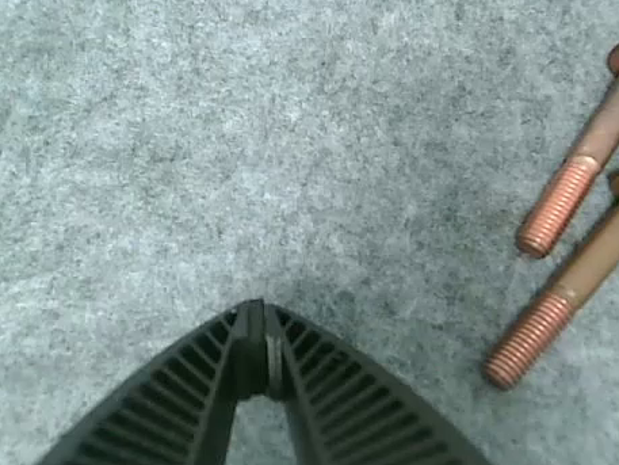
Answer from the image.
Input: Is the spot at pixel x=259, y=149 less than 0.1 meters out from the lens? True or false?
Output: False
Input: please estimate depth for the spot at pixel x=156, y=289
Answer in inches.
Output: Around 6 inches
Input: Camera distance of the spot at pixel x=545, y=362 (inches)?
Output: Around 6 inches
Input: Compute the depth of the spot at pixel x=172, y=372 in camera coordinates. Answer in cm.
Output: Around 11 centimeters
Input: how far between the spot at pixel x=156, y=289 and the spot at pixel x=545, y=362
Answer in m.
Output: Around 0.10 meters
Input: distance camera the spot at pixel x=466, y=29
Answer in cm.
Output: Around 18 centimeters
